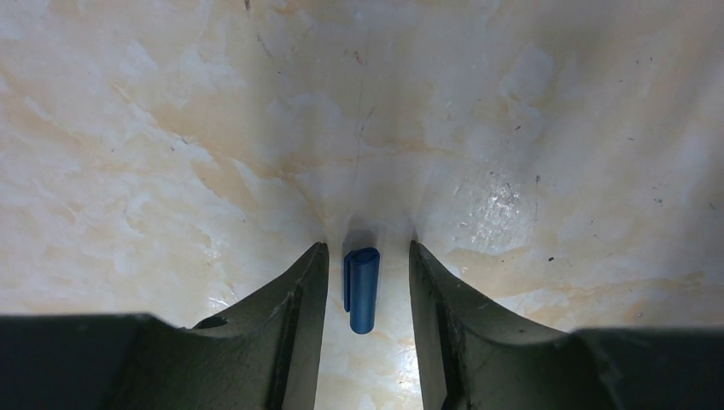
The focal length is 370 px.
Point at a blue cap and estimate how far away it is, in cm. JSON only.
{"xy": [360, 260], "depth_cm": 14.6}
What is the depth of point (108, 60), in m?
0.123
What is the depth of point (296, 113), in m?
0.126
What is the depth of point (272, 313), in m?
0.079
